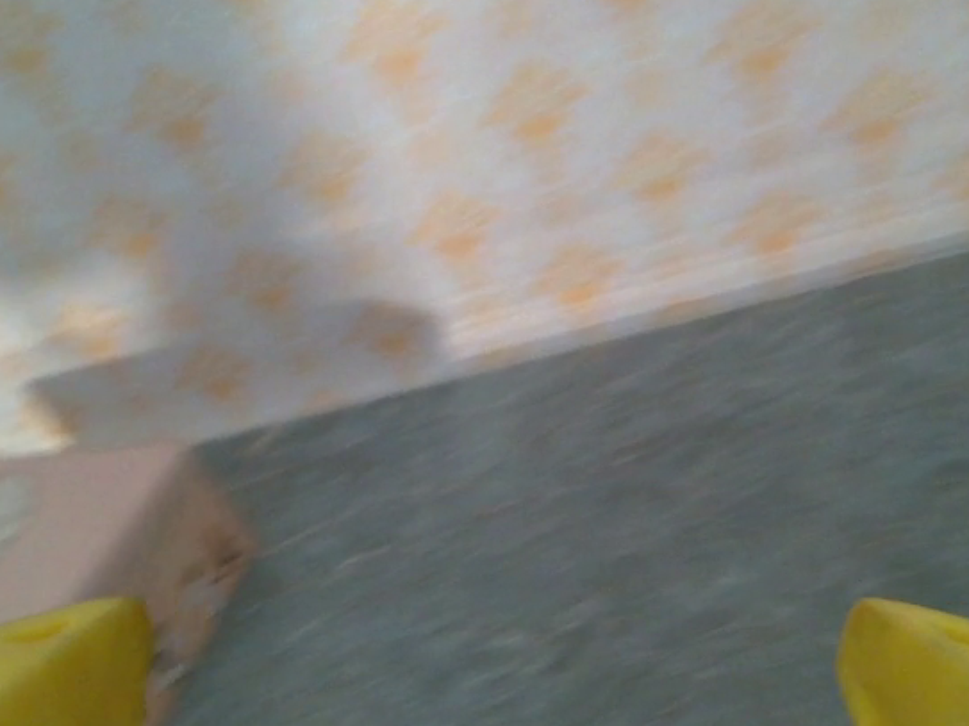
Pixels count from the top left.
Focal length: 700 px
jaw tip to the tin at (61, 537) distance - 32.3 cm
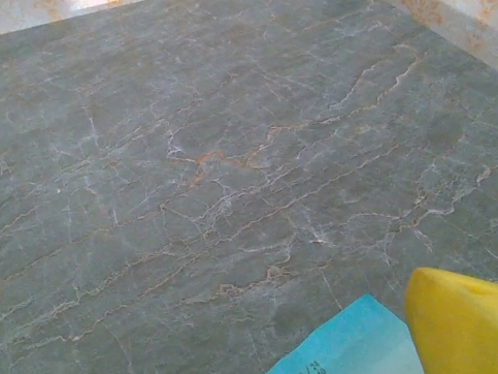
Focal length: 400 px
jaw tip to the blue tag at (346, 351) distance - 9.0 cm
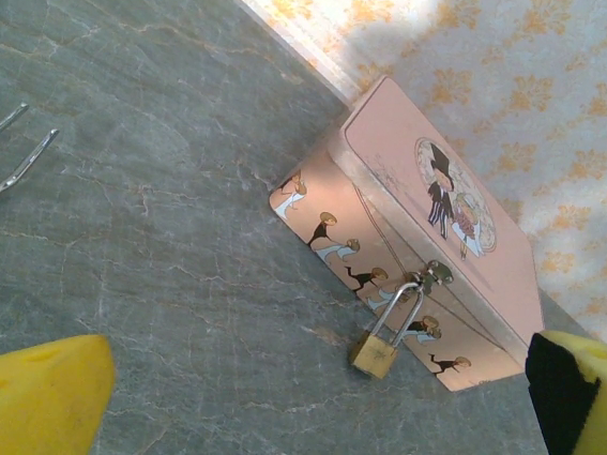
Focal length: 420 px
jaw tip to the small brass padlock at (376, 353) distance - 22.1 cm
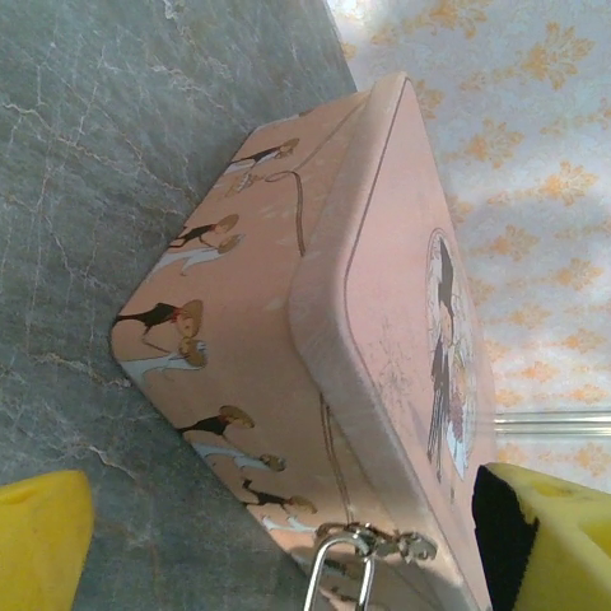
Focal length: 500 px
jaw tip to the hasp at (387, 545) distance - 11.8 cm
